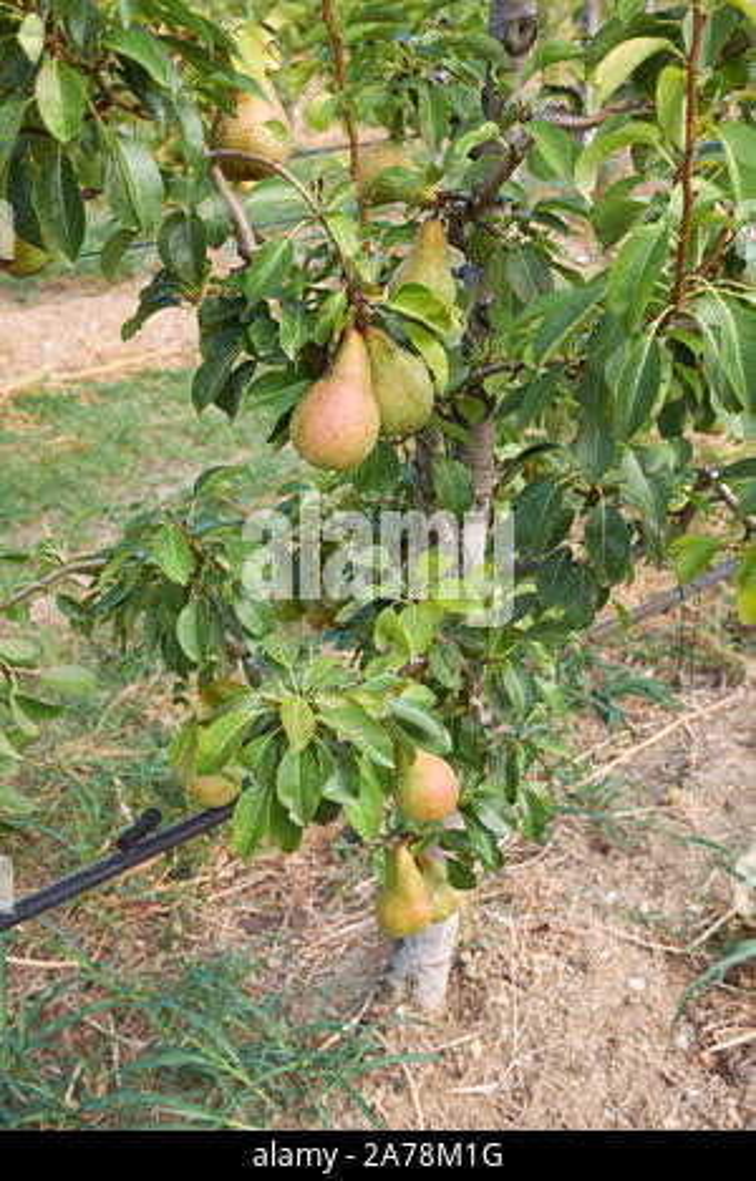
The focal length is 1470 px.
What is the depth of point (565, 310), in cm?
103.4
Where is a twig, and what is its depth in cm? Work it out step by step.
Location: (303, 195)
Edges: (230, 149), (359, 295)
Size in pixels = √((359 − 230)² + (295 − 149)²) = 195 px
Physical size ≈ 15.2 cm
Depth = focal length × physical size / size in pixels = 1470 × 15.2 / 195 = 114.6 cm
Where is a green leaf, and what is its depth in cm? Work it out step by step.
Location: (636, 275)
Edges: (621, 323), (658, 225)
Size in pixels = √((658 − 621)² + (323 − 225)²) = 105 px
Physical size ≈ 6.8 cm
Depth = focal length × physical size / size in pixels = 1470 × 6.8 / 105 = 95.2 cm
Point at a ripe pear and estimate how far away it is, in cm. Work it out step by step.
Location: (338, 411)
Edges: (323, 467), (359, 333)
Size in pixels = √((359 − 323)² + (467 − 333)²) = 139 px
Physical size ≈ 10.5 cm
Depth = focal length × physical size / size in pixels = 1470 × 10.5 / 139 = 111.0 cm
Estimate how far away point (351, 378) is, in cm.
111.7
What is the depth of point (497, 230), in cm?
123.2
